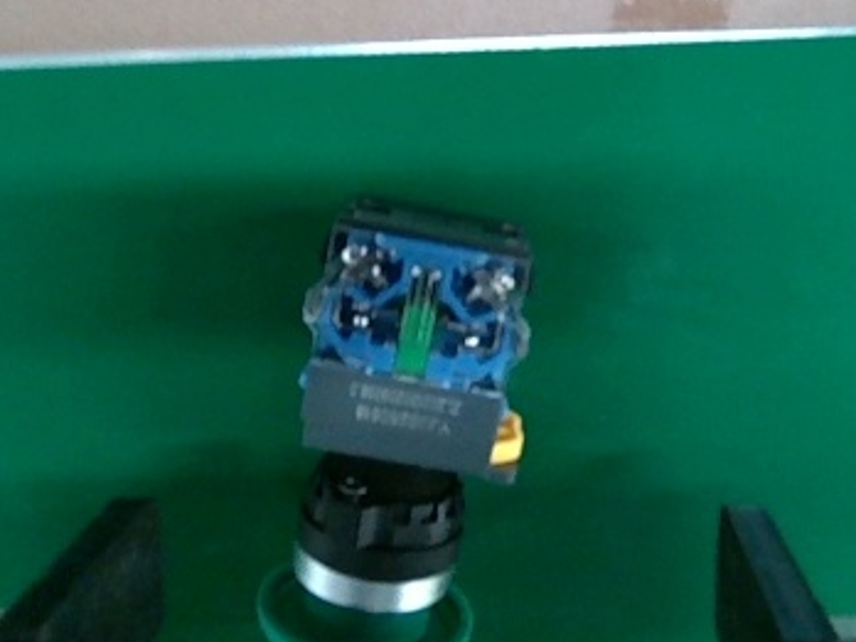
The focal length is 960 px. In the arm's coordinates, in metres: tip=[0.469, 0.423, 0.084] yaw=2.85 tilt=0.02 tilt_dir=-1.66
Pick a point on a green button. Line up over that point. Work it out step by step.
Green button: at (412, 387)
Where the gripper would land: (448, 530)
Gap right in the image ≈ -0.004 m
Gap up in the image ≈ 0.029 m
Image right, in the arm's axes = (cos(yaw), sin(yaw)) = (cos(2.85), sin(2.85)) = (-0.958, 0.287)
Image up, in the arm's axes = (-sin(yaw), cos(yaw)) = (-0.287, -0.958)
Move = gap right × image right + gap up × image up = -0.004 × (-0.958, 0.287) + 0.029 × (-0.287, -0.958) = (-0.004, -0.029) m
New position = tip + move = (0.469, 0.423) + (-0.004, -0.029) = (0.465, 0.394) m
Length of the move = √((-0.004)² + (-0.029)²) = 0.029 m
Lined up before moving (within 0.02 m)? 0.029 ≥ 0.02, so no
